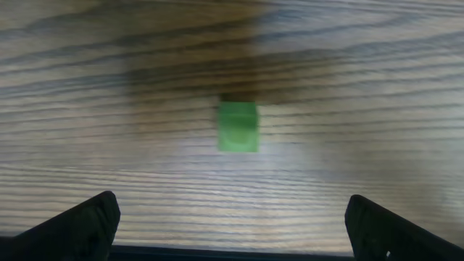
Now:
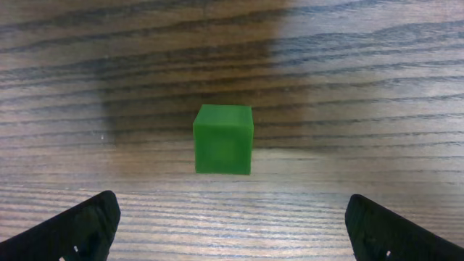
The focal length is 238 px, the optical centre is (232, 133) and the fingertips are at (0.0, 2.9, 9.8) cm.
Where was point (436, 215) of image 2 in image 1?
[401, 187]
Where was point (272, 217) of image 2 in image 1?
[273, 190]
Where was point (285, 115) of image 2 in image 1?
[281, 109]
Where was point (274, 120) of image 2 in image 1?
[274, 113]
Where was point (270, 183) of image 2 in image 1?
[271, 162]
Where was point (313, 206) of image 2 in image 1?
[305, 181]
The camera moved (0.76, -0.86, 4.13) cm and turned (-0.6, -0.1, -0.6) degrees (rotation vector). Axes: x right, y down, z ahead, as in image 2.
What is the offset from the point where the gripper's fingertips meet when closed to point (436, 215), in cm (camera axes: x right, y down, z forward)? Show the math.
Match in image 1: (401, 187)
Lens distortion: small
Without the rotation = (401, 187) rotated by (0.6, 0.1, 0.6) degrees = (401, 186)
Disparity in x = 401 - 436 = -35 px
Pixels from centre = 401 - 232 = 169 px
Depth = (focal length · move right - pixels from centre · move ahead) / disparity = (238 · 0.76 - 169 · 4.13) / (-35) = (180.88 - 697.97) / (-35) = -517.09 / (-35) = 14.8 cm
Right of the camera ≈ 12.9 cm
Down from the camera ≈ 5.2 cm
Offset = (right, down, depth) - fingertips = (12.9, 5.2, 14.8) - (0.0, 2.9, 9.8) = (12.9, 2.3, 5.0) cm
Between the fingers? no
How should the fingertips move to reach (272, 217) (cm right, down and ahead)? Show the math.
Match in image 1: (273, 190)
Lens distortion: small
Without the rotation = (273, 190) rotated by (0.6, 0.1, 0.6) degrees = (273, 188)
Disparity in y = 188 - 217 = -29 px
Pixels from centre = 188 - 133 = 55 px
Depth = (focal length · move down - pixels from centre · move ahead) / disparity = (238 · (-0.86) - 55 · 4.13) / (-29) = (-204.68 - 227.15) / (-29) = -431.83 / (-29) = 14.9 cm
Right of the camera = (x - centre x) · depth / focal length = (272 - 232) · 14.9 / 238 = 2.5 cm
Down from the camera = (y - centre y) · depth / focal length = (217 - 133) · 14.9 / 238 = 5.3 cm
Offset = (right, down, depth) - fingertips = (2.5, 5.3, 14.9) - (0.0, 2.9, 9.8) = (2.5, 2.4, 5.1) cm
Between the fingers? no
